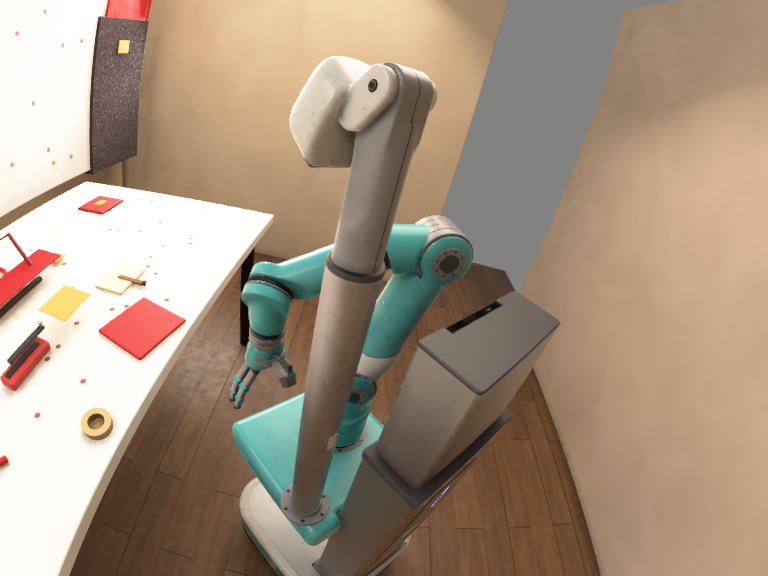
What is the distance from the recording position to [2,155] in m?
0.88

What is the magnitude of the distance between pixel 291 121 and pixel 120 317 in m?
0.81

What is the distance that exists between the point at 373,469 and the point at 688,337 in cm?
134.4

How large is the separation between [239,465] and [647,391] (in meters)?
1.70

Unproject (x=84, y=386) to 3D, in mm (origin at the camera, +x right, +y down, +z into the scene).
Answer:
(-649, 214, 583)

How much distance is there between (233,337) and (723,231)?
7.602 ft

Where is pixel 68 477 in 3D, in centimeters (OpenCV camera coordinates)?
(-56.8, 34.1, 41.7)

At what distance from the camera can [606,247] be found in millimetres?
1709

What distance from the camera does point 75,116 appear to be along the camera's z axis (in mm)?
1292

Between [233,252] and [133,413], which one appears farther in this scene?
[233,252]

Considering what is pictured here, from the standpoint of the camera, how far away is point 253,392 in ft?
5.15

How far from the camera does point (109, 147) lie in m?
1.67

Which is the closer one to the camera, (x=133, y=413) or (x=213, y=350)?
(x=133, y=413)

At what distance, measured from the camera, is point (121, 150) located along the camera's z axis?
1798 mm

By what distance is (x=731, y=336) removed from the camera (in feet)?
2.79

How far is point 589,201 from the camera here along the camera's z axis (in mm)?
1926

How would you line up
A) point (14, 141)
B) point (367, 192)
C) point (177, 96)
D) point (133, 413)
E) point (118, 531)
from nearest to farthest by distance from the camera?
1. point (367, 192)
2. point (133, 413)
3. point (118, 531)
4. point (14, 141)
5. point (177, 96)

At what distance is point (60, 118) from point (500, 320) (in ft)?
7.00

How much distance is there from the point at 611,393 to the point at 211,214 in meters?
1.96

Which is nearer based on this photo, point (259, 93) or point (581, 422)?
point (581, 422)

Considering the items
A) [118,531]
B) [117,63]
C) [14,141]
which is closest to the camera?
[118,531]

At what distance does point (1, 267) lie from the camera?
71.8 cm

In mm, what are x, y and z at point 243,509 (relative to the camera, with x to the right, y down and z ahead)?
(-422, 665, 899)
